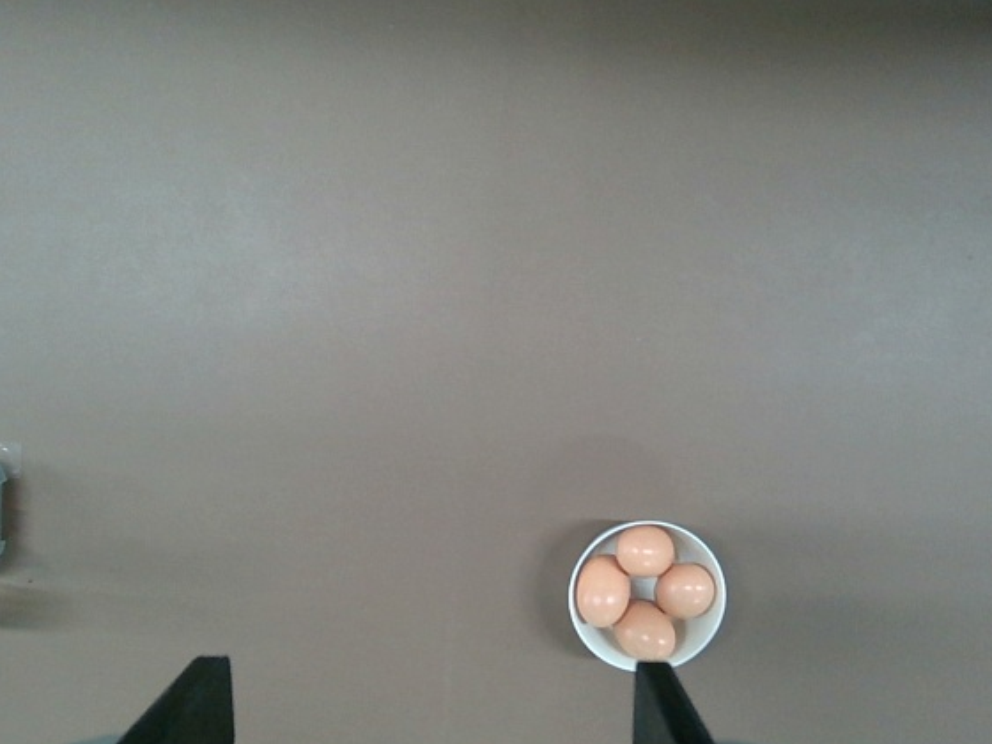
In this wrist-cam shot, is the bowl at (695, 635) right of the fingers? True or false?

True

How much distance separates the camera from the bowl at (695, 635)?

Approximately 528mm

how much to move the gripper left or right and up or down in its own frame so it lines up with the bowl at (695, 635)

Right 177mm / down 143mm

